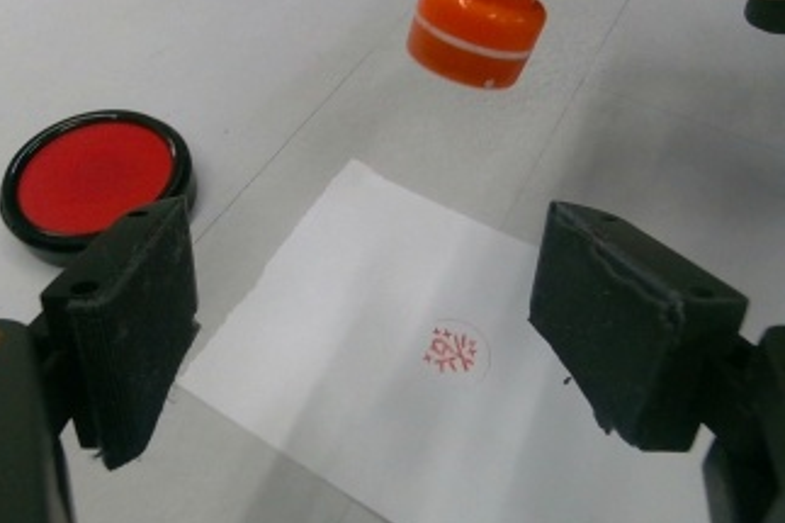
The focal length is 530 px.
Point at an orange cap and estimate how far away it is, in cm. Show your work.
Pixel: (475, 30)
Opposite edges: (409, 40), (535, 40)
Size in pixels = 535 - 409 = 126 px
Actual size ~ 2.5 cm
Distance = focal length * actual size / size in pixels = 530 * 2.5 / 126 = 10.5 cm
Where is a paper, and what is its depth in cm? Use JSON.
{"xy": [377, 363], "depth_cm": 16.6}
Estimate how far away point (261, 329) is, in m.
0.173
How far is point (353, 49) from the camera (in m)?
0.252
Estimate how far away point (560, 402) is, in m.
0.158
